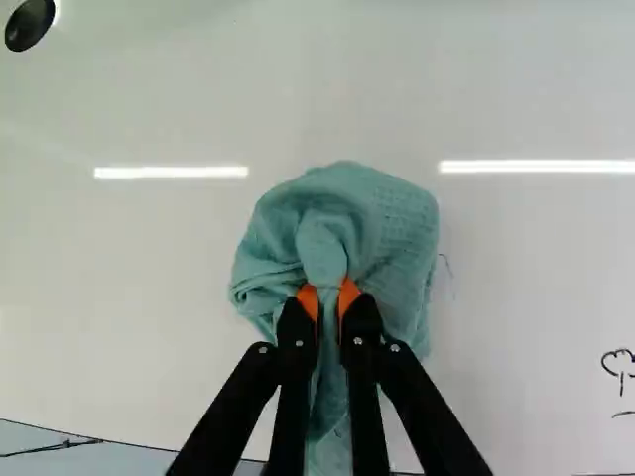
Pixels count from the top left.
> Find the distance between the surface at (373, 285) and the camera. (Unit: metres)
The surface at (373, 285) sits about 0.168 metres away.
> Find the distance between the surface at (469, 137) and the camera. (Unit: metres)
The surface at (469, 137) sits about 0.214 metres away.
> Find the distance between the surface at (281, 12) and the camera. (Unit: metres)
The surface at (281, 12) sits about 0.248 metres away.
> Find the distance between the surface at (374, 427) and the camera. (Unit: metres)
The surface at (374, 427) sits about 0.087 metres away.
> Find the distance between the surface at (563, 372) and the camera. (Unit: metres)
The surface at (563, 372) sits about 0.186 metres away.
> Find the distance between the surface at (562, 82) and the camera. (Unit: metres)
The surface at (562, 82) sits about 0.209 metres away.
